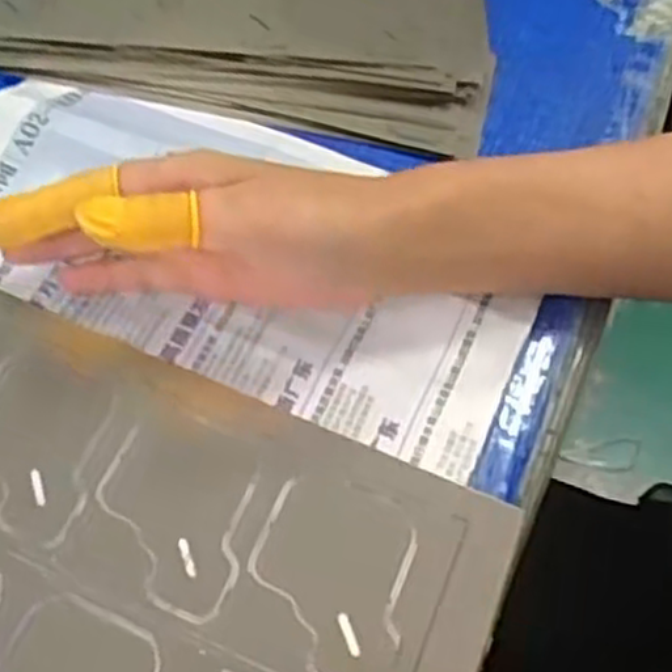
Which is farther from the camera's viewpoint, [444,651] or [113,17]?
[113,17]

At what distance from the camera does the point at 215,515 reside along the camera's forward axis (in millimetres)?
359

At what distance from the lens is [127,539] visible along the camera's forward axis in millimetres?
355

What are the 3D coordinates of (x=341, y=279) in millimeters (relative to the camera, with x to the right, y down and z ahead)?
(2, -22, 357)

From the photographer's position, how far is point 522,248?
1.221ft

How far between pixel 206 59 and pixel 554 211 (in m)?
0.193

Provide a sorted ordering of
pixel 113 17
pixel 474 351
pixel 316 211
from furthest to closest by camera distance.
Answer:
pixel 113 17
pixel 474 351
pixel 316 211

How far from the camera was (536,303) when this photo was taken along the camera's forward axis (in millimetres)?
396

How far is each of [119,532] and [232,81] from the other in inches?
8.67

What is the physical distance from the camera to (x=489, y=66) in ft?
1.522

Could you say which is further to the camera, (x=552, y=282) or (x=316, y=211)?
(x=552, y=282)

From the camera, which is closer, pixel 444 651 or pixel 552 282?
pixel 444 651

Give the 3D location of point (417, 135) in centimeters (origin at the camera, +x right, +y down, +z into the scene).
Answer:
(3.9, -9.7, 44.8)

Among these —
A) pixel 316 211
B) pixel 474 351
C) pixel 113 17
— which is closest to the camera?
pixel 316 211

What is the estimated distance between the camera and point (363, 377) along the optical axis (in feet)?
1.263

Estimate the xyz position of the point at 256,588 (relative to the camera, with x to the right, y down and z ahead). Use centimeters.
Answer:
(-2.9, 8.9, 34.9)

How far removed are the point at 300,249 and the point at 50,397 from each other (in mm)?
123

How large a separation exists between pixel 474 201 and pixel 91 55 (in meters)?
0.218

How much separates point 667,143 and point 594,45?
0.118 metres

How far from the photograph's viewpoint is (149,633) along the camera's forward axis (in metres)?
0.341

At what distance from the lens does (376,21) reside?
463mm

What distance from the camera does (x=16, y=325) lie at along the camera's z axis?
394mm

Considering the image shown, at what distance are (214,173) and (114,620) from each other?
0.163m
